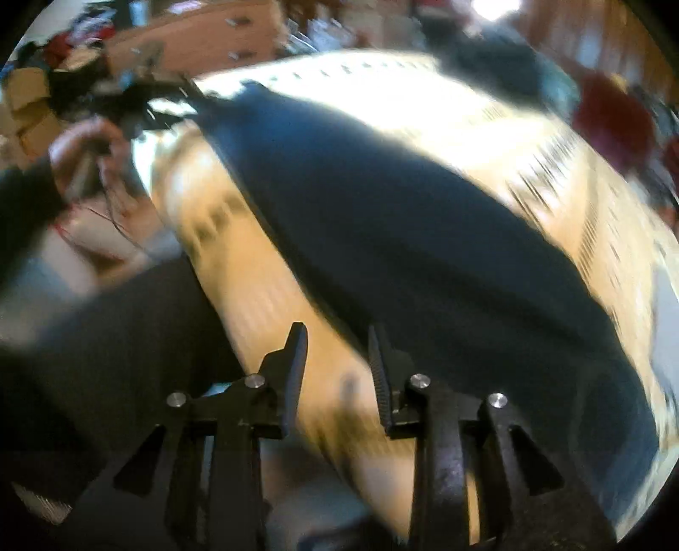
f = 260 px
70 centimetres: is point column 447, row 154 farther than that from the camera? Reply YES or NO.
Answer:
NO
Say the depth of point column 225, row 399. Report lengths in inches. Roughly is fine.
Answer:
Somewhere near 3 inches.
